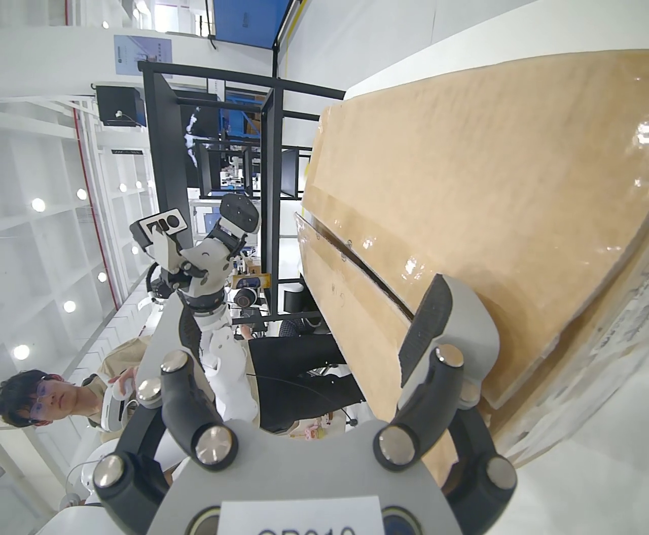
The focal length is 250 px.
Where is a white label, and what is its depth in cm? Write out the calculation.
Pixel: (341, 515)
Opposite edges: (220, 515), (381, 515)
Span in the image = 381 - 220 = 161 px
Physical span ≈ 3.6 cm
Distance from the camera = focal length · physical span / span in the image = 250 · 3.6 / 161 = 5.6 cm
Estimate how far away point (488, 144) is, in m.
0.09
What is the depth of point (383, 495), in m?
0.06
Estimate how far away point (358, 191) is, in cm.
17.4
